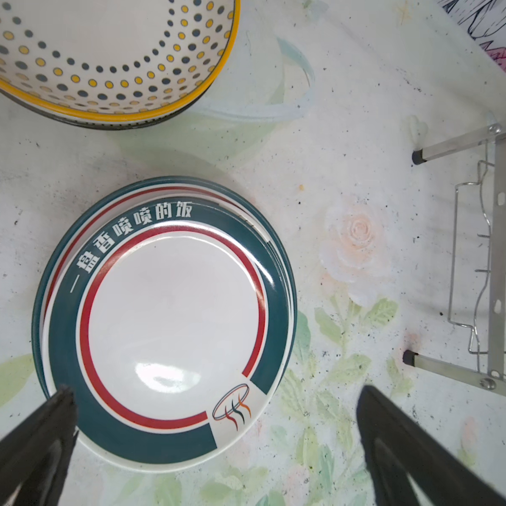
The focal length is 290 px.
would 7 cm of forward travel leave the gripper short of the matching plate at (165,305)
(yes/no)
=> Yes
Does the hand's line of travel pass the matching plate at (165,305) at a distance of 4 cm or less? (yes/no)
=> No
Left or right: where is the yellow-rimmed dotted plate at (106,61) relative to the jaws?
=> Left
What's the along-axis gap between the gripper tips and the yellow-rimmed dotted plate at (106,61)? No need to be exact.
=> Roughly 17 cm
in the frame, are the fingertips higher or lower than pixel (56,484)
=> Higher
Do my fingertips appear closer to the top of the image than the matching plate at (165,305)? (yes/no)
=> No
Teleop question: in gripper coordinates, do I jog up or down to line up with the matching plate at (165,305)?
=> Down
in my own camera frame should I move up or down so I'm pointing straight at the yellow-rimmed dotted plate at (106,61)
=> Up
